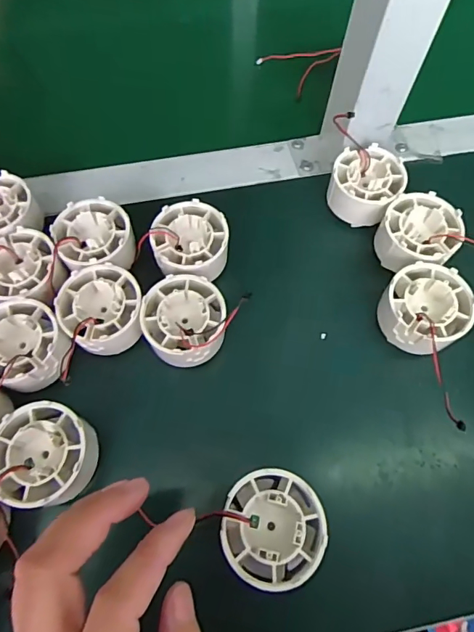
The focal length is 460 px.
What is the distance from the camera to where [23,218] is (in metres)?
0.314

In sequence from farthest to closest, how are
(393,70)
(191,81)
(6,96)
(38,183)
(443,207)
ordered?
(191,81), (6,96), (38,183), (443,207), (393,70)

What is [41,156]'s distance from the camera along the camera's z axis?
987 millimetres

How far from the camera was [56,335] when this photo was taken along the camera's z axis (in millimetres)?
278

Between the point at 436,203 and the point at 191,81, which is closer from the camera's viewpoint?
the point at 436,203

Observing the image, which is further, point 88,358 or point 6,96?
point 6,96

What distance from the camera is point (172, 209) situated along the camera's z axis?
0.312 meters

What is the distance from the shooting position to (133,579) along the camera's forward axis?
0.175 metres

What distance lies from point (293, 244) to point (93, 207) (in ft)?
0.491

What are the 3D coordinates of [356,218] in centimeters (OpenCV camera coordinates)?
(9.0, -7.5, 34.1)

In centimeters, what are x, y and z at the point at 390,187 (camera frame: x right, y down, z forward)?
(11.0, -9.3, 32.3)

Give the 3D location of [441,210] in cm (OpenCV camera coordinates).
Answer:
(14.0, -7.4, 31.1)

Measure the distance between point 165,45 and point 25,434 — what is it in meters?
0.965

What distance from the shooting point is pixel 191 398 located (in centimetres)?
32.7

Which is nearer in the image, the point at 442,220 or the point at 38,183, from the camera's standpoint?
the point at 442,220

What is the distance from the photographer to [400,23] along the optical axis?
253 millimetres

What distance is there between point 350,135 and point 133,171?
0.575ft

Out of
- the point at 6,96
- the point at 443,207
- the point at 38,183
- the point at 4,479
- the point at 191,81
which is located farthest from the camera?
the point at 191,81

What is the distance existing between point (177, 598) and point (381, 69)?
0.306 metres

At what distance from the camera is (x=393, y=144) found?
0.379 m

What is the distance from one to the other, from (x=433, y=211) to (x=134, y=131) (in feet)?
2.989

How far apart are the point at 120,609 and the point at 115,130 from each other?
104.1 cm

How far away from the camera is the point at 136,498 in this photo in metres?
0.199
